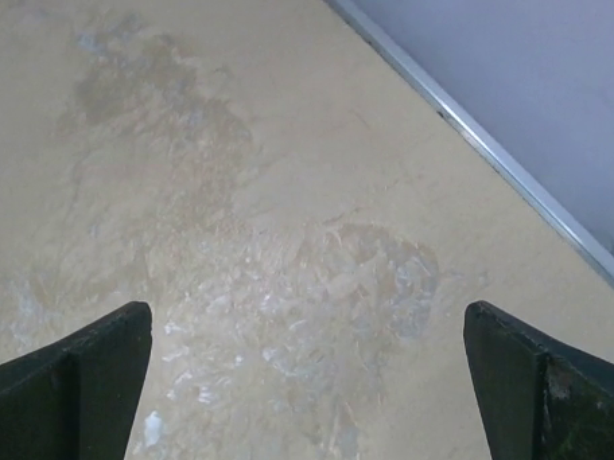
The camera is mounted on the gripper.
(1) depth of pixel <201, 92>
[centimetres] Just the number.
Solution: 35.0
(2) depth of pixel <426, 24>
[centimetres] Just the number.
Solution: 36.4
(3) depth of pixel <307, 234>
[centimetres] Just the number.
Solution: 30.8
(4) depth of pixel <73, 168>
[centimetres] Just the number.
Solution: 32.2
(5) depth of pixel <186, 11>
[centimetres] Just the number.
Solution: 38.0
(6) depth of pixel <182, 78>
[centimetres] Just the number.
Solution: 35.4
